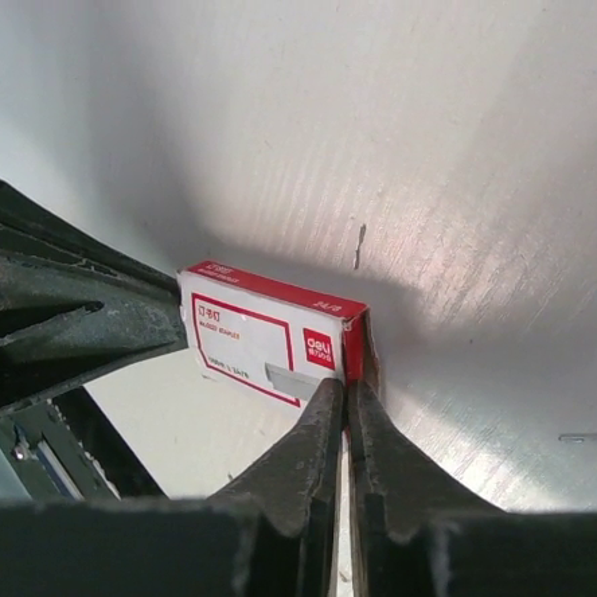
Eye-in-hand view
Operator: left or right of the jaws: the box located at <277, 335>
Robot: For the box located at <277, 335>, it's left.
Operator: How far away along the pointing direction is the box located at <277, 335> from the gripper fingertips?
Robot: 0.6 inches along the approach axis.
